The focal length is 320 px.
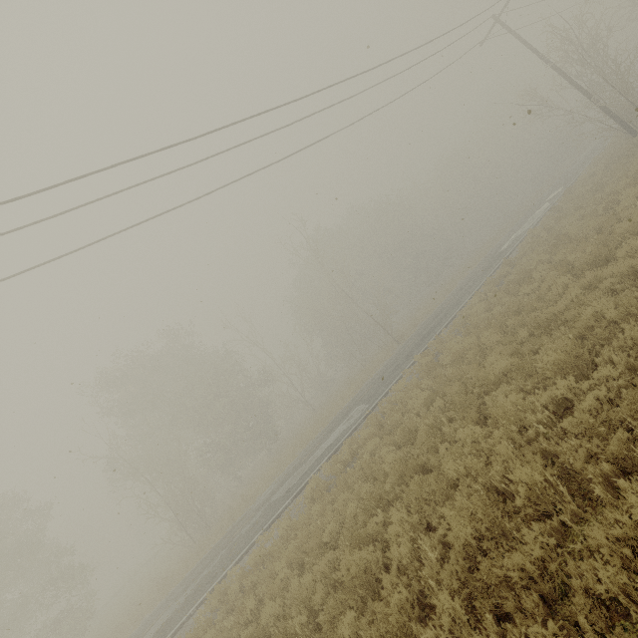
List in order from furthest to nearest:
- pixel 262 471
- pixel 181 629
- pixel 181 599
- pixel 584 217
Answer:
pixel 262 471, pixel 181 599, pixel 584 217, pixel 181 629

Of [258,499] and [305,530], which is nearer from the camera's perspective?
[305,530]

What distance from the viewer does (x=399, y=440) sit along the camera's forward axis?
977 cm

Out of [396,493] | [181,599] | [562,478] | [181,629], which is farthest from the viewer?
[181,599]

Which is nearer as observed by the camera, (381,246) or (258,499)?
(258,499)

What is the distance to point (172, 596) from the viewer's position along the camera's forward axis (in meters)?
16.0

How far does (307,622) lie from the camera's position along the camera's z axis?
21.6ft

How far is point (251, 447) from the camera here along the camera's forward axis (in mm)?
31312

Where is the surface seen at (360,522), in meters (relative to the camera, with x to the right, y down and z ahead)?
(0.99, 4.88, 7.63)

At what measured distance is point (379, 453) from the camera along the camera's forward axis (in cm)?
1049

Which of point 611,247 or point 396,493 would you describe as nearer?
point 396,493

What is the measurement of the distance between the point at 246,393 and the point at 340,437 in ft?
59.8

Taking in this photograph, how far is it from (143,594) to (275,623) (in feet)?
93.4

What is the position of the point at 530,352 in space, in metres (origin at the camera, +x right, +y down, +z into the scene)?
(5.22, 0.82, 7.86)

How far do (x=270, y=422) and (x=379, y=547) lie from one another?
29.3 meters

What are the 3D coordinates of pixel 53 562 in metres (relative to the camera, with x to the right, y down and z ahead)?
(-19.01, 17.44, 22.83)

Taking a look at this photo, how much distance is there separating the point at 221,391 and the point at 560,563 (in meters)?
29.4

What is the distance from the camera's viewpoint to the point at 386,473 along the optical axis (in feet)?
28.7

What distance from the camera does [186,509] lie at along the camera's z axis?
938 inches

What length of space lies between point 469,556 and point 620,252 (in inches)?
327

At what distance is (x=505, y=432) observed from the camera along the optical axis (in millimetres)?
5922
